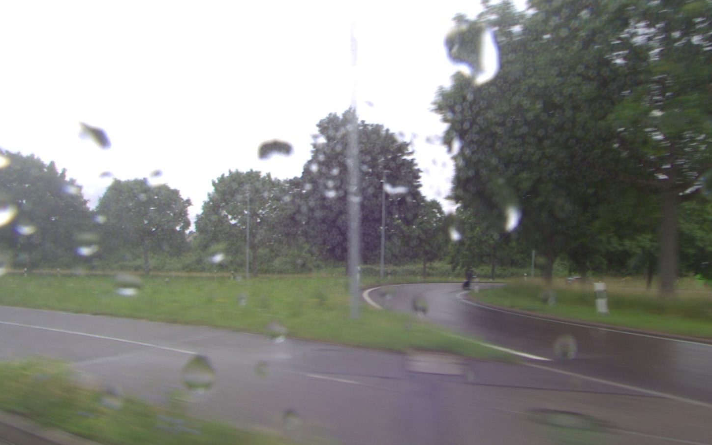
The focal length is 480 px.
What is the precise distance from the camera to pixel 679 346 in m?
9.81

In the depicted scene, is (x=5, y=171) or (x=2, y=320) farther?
(x=5, y=171)

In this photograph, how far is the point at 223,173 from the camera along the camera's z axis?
2328 inches

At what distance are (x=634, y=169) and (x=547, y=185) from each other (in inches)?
195

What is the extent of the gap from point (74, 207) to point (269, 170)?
21.0 m

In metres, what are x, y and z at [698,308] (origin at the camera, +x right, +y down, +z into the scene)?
(10.26, 2.47, 14.02)

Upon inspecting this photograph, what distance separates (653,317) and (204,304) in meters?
13.5

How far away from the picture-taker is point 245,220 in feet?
175

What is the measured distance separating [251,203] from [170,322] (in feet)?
150

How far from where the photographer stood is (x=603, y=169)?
1714cm

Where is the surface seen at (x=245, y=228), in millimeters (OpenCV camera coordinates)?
(-12363, 679, 54460)

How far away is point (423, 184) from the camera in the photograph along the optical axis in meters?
45.3

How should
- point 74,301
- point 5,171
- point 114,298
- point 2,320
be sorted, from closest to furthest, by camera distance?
point 2,320
point 74,301
point 114,298
point 5,171

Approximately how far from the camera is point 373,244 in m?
43.2

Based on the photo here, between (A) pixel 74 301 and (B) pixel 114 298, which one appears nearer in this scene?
(A) pixel 74 301

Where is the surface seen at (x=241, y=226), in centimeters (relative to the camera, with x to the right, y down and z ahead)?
(-1260, 50, 5395)

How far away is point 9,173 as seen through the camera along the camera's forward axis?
158 feet

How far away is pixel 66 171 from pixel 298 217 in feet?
92.3

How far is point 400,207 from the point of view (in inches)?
1666

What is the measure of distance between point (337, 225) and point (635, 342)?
111 ft

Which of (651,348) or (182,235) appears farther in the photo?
(182,235)

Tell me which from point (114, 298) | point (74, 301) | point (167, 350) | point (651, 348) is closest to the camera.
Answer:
point (167, 350)

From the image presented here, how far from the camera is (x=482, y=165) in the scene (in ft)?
56.9
